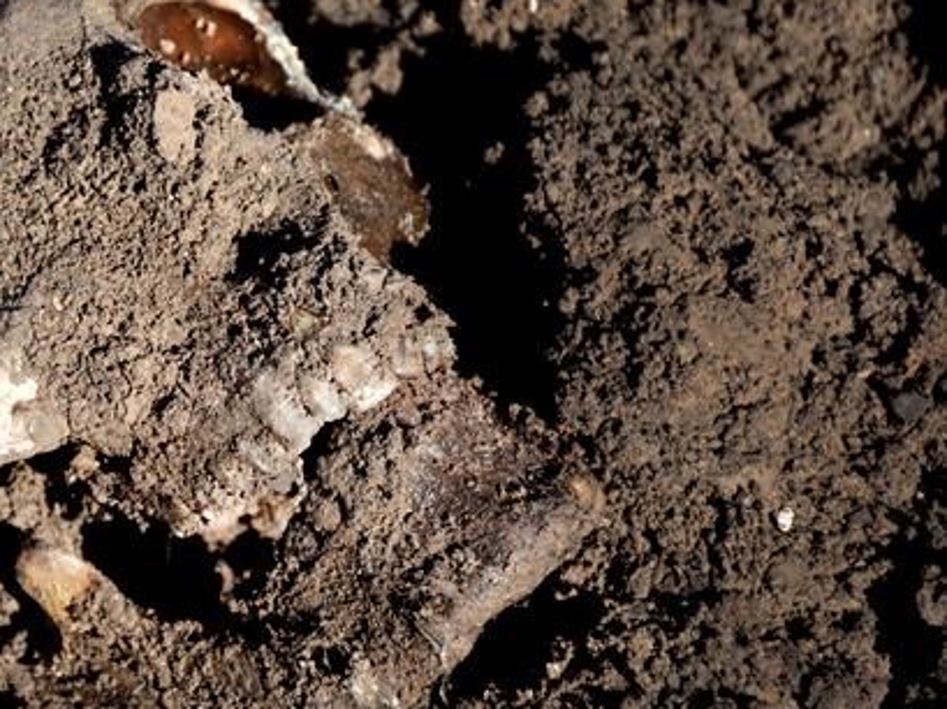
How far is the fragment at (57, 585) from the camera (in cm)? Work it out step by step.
Edges: (20, 552), (86, 598)
Real size ≈ 1.8 cm
Apparent size = √((86 - 20)² + (598 - 552)²) = 80 px
Focal length ≈ 8780 px
Distance from the camera = focal length × real size / apparent size = 8780 × 1.8 / 80 = 197.6 cm
